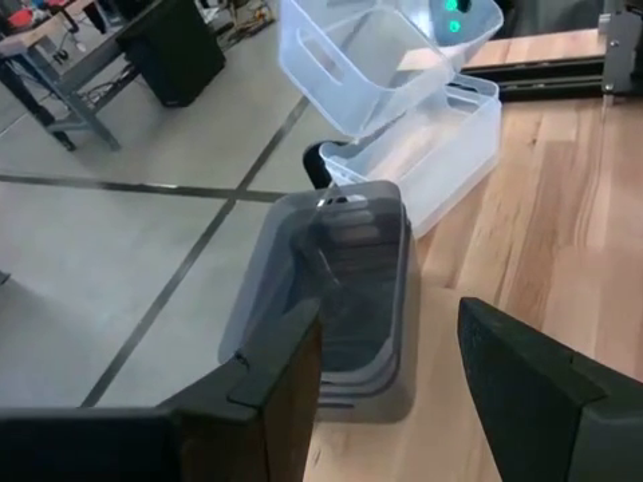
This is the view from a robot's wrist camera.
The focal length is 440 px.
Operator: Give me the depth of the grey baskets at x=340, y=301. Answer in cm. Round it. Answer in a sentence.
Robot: Measured from the camera, the grey baskets at x=340, y=301 is 48 cm away.
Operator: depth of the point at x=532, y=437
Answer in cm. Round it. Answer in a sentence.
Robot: Measured from the camera, the point at x=532, y=437 is 7 cm away.
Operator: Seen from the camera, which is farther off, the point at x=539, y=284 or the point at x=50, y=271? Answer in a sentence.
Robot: Of the point at x=539, y=284 and the point at x=50, y=271, the one with the larger depth is the point at x=50, y=271.
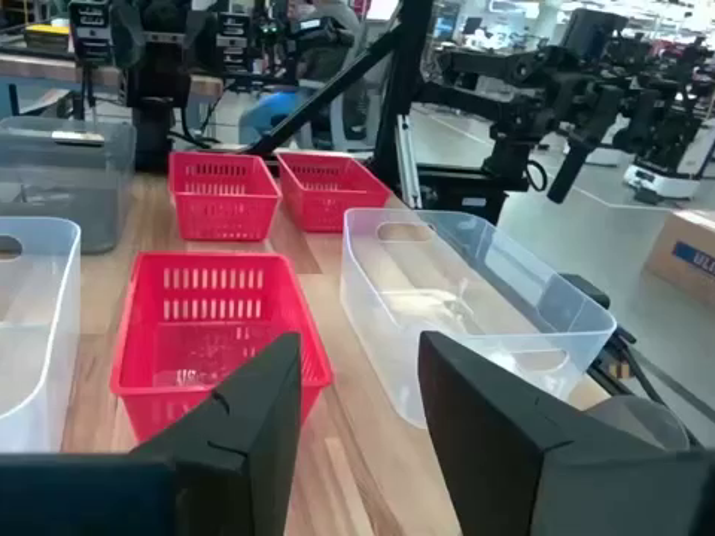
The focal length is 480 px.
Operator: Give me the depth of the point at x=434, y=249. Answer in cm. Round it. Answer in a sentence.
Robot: Measured from the camera, the point at x=434, y=249 is 50 cm away.
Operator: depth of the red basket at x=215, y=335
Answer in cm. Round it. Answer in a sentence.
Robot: Measured from the camera, the red basket at x=215, y=335 is 37 cm away.
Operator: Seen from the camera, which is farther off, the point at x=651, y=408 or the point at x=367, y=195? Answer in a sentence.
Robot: Of the point at x=651, y=408 and the point at x=367, y=195, the one with the larger depth is the point at x=367, y=195.
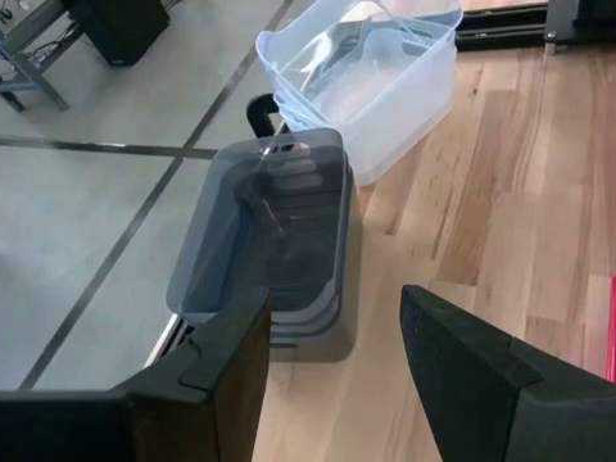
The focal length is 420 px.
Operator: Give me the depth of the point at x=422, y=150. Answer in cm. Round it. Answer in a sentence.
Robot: Measured from the camera, the point at x=422, y=150 is 52 cm away.
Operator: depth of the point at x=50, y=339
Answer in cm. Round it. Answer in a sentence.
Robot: Measured from the camera, the point at x=50, y=339 is 172 cm away.
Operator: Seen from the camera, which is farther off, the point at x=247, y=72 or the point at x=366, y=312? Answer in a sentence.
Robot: Of the point at x=247, y=72 and the point at x=366, y=312, the one with the larger depth is the point at x=247, y=72.
